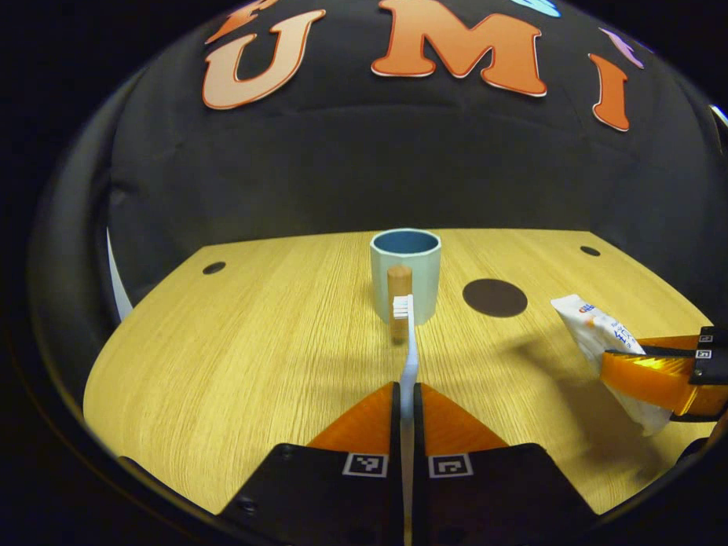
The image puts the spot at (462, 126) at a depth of 38.3 centimeters.
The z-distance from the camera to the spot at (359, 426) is 9.2 centimeters.
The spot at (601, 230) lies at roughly 47.6 centimeters from the camera.
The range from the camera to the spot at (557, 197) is 44.8 centimeters.
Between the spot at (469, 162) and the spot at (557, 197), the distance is 26.3 centimeters.
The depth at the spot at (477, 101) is 33.7 centimeters.
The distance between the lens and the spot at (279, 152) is 45.6 centimeters.
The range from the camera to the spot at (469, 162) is 43.4 centimeters.
